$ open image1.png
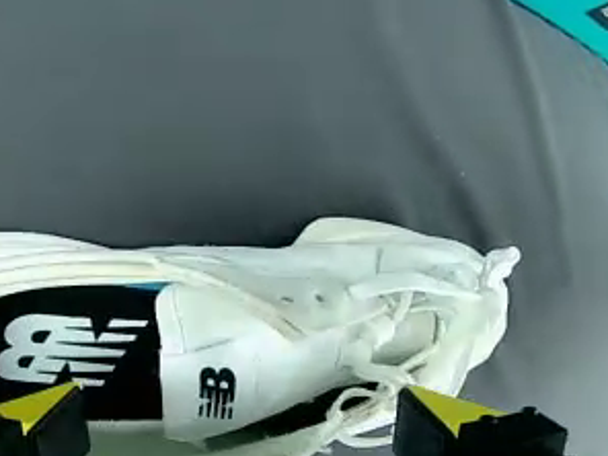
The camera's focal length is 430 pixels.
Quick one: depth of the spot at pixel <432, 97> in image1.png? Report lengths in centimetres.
26.5 centimeters
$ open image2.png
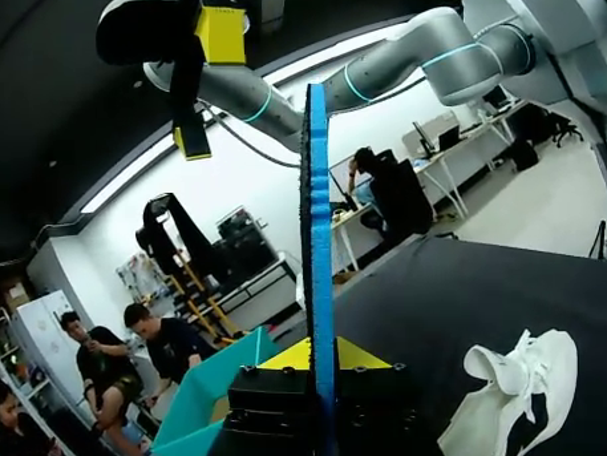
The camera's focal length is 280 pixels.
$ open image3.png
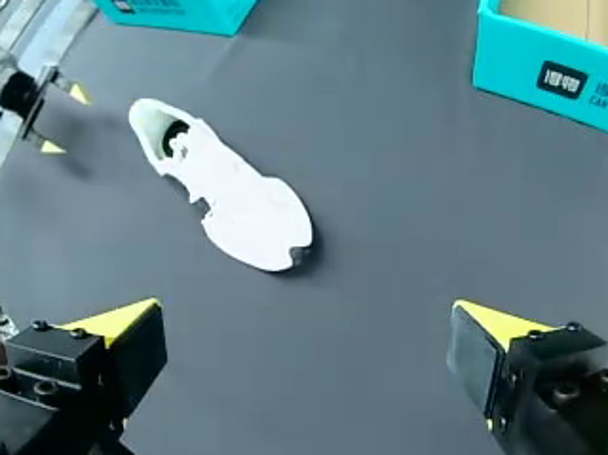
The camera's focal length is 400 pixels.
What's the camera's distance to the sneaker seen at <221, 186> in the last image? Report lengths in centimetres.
45.0 centimeters
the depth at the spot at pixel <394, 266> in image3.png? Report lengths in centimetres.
44.5 centimeters
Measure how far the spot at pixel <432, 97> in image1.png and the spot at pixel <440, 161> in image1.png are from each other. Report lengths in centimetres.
4.2 centimeters
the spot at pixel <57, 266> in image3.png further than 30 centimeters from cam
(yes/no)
yes
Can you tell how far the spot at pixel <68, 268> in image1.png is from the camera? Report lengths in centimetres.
11.2 centimeters
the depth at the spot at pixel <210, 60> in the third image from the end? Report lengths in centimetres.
20.3 centimeters
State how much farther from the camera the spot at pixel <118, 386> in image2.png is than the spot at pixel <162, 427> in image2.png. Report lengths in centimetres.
102.5 centimeters
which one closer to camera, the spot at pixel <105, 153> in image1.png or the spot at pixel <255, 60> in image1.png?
the spot at pixel <105, 153> in image1.png
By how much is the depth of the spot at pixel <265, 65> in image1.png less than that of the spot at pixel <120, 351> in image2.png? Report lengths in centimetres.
160.2 centimeters
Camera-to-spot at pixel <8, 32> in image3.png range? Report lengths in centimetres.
99.0 centimeters
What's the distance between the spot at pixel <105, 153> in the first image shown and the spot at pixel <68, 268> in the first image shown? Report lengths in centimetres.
8.7 centimeters
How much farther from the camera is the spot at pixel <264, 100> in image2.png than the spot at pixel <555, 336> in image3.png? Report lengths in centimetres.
43.3 centimeters
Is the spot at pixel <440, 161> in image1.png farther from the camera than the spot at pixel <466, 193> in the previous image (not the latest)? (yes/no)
no
